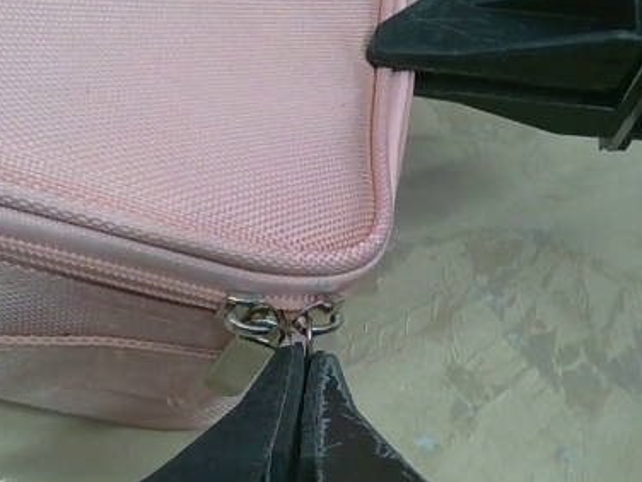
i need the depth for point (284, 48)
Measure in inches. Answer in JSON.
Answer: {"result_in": 7.0}
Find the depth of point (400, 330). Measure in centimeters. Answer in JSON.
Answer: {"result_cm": 27.1}
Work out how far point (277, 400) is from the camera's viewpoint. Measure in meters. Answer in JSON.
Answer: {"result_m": 0.111}
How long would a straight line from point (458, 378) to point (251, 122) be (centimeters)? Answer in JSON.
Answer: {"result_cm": 16.0}
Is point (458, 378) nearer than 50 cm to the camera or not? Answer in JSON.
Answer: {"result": true}
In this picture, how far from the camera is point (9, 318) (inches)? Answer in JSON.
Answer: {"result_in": 5.3}
